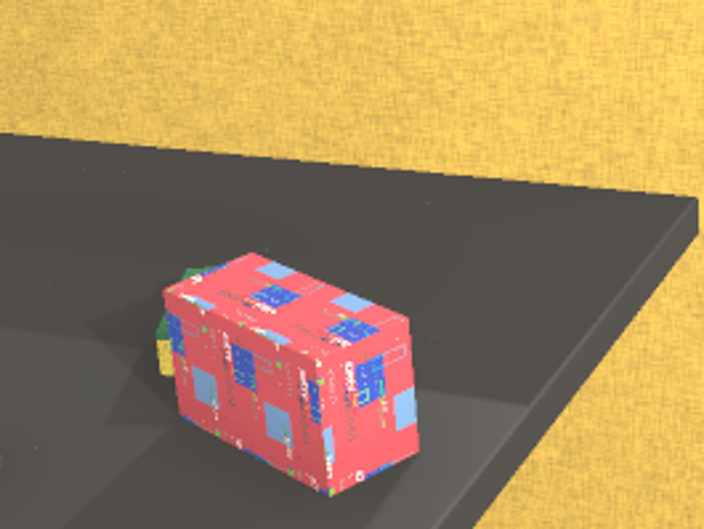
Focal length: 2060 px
For pixel [309, 243] and the box at [293, 370], whose distance to the camera is larger?

It would be pixel [309, 243].

how far away is pixel [314, 352] from the camera in this shot

Estimated at 1.089 m.

What is the distance between the camera and pixel [370, 285]?

It's roughly 1.359 m from the lens.

distance from camera to pixel [330, 458]?

Its depth is about 1.108 m.

How far away from the viewer does pixel [280, 405] sit?

It's about 1.123 m away.

Please tell me the depth of pixel [269, 299] as seen from the camera.

Depth: 1.154 m.

